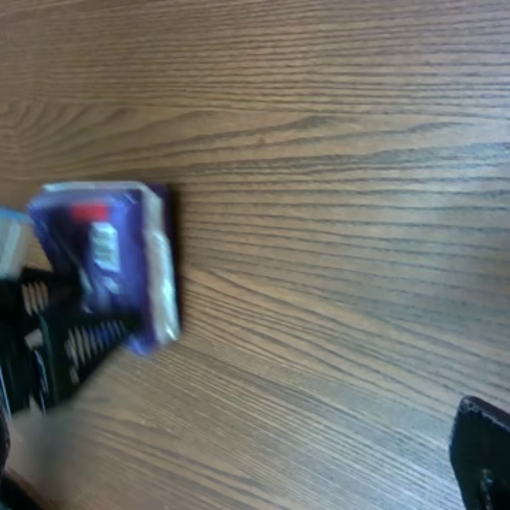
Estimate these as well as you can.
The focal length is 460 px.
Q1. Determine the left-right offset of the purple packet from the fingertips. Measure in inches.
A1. Left: 3.9 in

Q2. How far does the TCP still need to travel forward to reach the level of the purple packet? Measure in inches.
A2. Roughly 10.1 in

